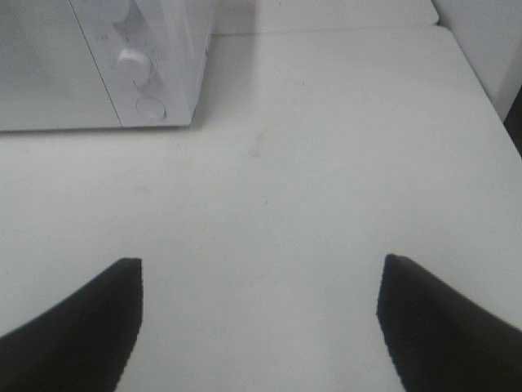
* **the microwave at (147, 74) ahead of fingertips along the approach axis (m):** 0.367
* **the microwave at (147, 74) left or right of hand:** left
